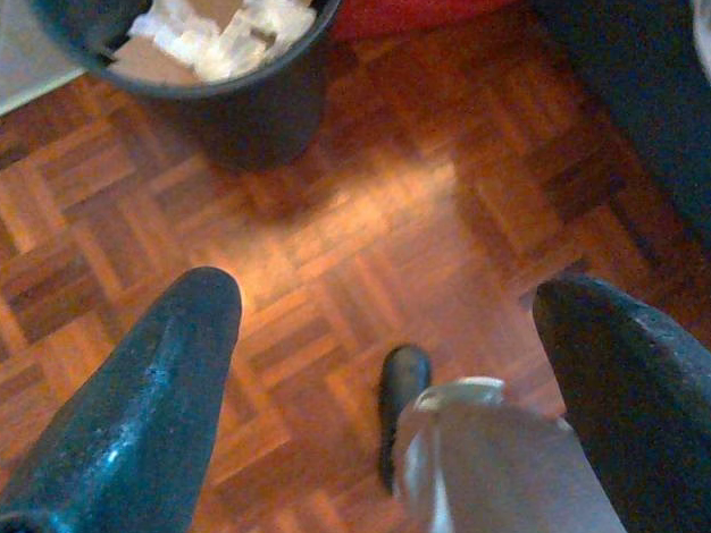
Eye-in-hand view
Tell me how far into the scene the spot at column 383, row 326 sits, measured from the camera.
63.1 cm
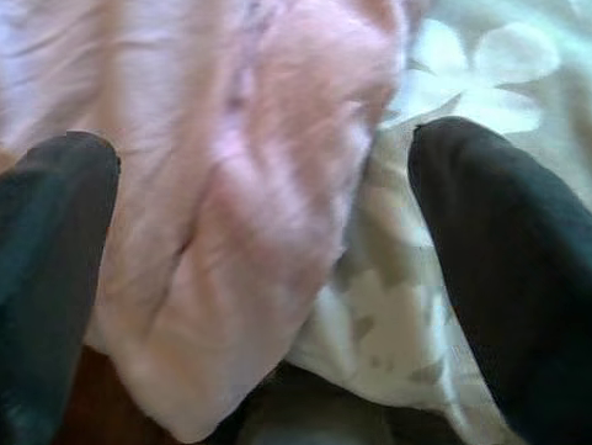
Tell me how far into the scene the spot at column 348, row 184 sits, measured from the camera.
14.1 cm
